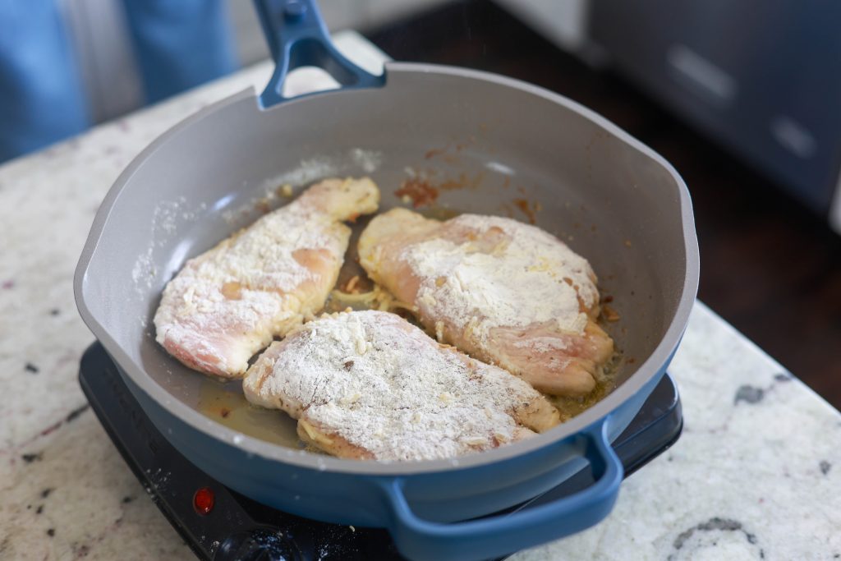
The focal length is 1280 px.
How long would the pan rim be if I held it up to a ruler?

10.0 inches.

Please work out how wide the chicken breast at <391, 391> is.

2.7 inches.

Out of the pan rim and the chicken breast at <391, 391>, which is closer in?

The pan rim.

